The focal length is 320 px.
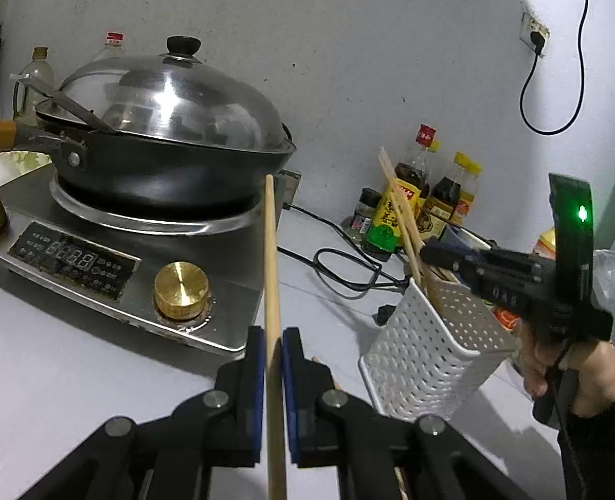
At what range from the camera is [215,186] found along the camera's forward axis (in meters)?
0.275

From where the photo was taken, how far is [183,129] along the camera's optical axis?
0.243 m

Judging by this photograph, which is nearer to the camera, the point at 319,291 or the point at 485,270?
the point at 485,270

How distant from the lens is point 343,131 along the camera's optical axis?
23.72 inches

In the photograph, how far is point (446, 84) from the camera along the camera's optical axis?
1.817 ft

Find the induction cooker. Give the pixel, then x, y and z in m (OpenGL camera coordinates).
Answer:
(108,264), at (-0.160, -0.011, -0.219)

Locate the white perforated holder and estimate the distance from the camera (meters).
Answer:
(433, 357), 0.232 meters

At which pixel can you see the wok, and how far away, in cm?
(169,160), 22.5 cm

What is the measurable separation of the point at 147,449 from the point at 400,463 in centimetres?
6.3

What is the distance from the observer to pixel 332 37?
511 mm

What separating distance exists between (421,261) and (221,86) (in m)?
0.260

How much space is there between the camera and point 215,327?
8.56 inches

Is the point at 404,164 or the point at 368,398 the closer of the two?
the point at 368,398

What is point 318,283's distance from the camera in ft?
1.479

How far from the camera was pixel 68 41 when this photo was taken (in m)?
0.442

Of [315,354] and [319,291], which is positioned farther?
[319,291]

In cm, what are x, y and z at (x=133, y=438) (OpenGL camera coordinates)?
(-4.1, -4.6, -5.8)

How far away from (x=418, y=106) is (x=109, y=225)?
59.7 cm

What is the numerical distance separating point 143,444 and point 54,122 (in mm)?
263

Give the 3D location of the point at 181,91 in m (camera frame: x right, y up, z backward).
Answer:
(-0.111, 0.146, -0.246)
